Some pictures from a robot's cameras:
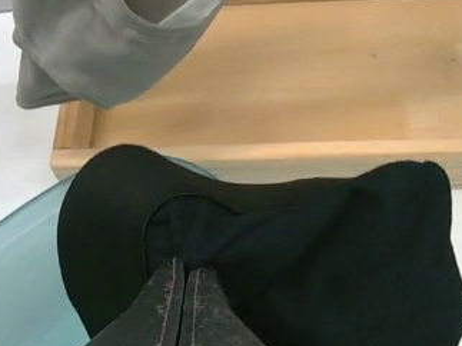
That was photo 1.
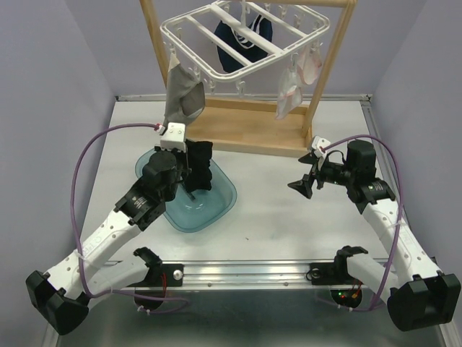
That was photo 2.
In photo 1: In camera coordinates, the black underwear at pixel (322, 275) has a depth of seventeen centimetres.
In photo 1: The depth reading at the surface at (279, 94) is fifty-two centimetres.
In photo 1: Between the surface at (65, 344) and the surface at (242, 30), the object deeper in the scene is the surface at (242, 30).
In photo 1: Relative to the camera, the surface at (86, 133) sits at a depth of forty-eight centimetres.
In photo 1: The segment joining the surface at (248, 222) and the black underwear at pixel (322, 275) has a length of three centimetres.
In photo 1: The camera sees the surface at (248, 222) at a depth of sixteen centimetres.
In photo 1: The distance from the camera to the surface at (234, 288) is fifteen centimetres.
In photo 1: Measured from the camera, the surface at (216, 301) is eleven centimetres away.
